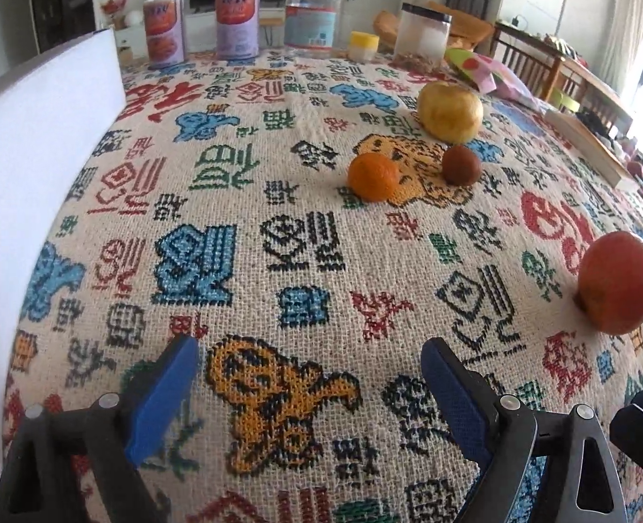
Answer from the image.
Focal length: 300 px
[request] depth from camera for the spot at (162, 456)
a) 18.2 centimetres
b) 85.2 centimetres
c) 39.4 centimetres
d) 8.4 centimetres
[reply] d
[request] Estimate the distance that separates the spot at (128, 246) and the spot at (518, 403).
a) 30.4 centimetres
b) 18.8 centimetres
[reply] b
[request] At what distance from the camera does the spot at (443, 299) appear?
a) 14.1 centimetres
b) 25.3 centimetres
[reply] a
